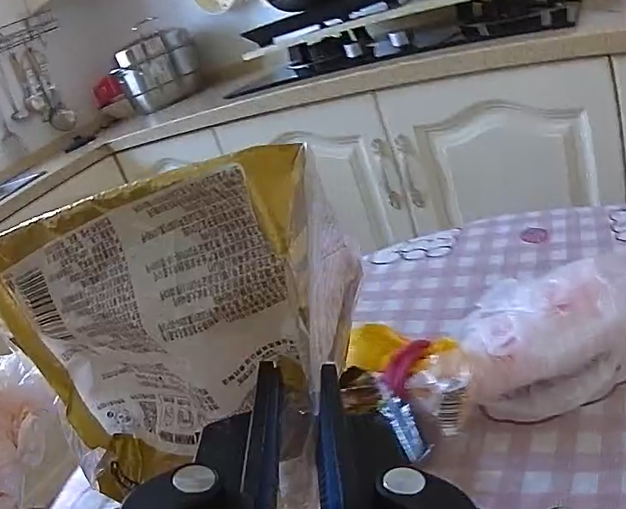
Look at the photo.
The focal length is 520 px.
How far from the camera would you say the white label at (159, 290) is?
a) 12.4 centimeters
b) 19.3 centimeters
a) 12.4 centimeters
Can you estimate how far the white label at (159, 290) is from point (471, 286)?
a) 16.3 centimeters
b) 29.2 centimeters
b) 29.2 centimeters
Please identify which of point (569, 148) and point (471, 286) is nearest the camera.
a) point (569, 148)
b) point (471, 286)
b) point (471, 286)
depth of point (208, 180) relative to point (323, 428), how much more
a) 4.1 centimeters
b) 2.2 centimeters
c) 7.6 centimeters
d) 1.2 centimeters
b) 2.2 centimeters
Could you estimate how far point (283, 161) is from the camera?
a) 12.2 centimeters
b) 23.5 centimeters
a) 12.2 centimeters
